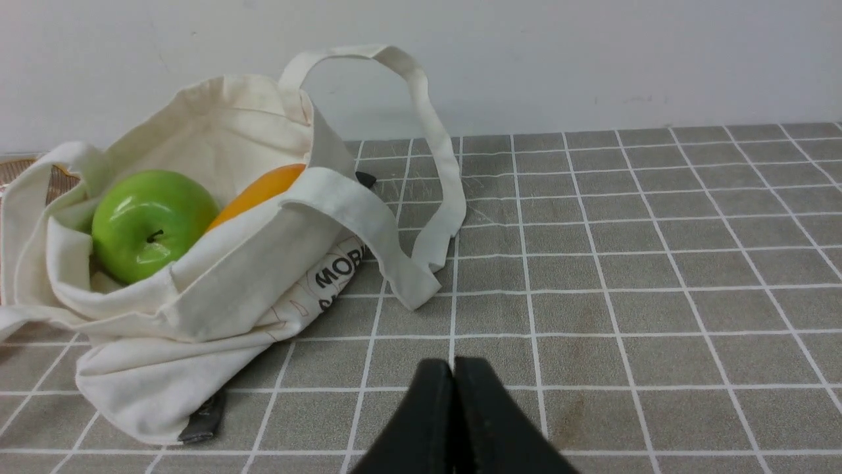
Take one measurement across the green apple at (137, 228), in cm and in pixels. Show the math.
Real span: about 7.7 cm
Opposite edges: (98, 261), (196, 182)
Span in the image = sqrt((196 - 98)^2 + (261 - 182)^2) = 126 px
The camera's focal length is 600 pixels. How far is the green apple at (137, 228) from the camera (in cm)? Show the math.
Distance = focal length * real span / span in the image = 600 * 7.7 / 126 = 36.7 cm
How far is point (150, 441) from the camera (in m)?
0.302
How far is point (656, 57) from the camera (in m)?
0.531
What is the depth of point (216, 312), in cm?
32.4
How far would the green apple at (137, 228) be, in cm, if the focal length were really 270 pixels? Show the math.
Distance = focal length * real span / span in the image = 270 * 7.7 / 126 = 16.5 cm
